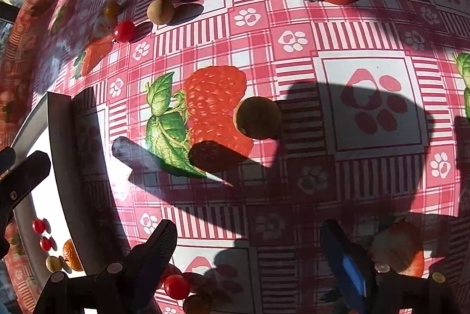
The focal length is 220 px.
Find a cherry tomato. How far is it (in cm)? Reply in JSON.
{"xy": [176, 287], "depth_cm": 14.3}
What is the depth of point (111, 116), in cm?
17.0
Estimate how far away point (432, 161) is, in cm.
11.2
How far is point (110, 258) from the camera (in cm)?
17.8
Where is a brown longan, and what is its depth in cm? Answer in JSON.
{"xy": [258, 117], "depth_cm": 11.7}
